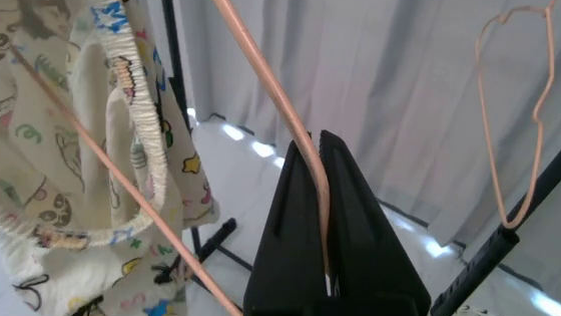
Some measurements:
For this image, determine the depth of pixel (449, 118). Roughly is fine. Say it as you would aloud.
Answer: one hundred four centimetres
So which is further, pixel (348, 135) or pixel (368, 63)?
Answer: pixel (348, 135)
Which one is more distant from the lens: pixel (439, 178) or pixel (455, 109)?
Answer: pixel (439, 178)
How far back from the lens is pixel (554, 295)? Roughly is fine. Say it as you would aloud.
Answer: one hundred twelve centimetres
